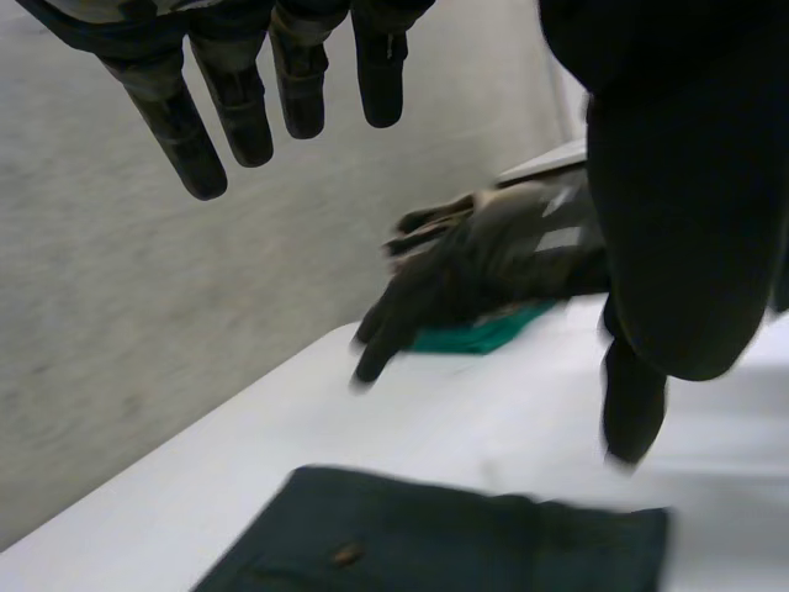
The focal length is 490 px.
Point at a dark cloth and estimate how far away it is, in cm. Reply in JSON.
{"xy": [340, 530], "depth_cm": 37.9}
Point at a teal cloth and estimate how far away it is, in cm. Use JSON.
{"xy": [477, 339], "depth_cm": 62.3}
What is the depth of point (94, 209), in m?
0.647
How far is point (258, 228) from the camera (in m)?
0.869
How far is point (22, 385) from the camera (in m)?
0.565
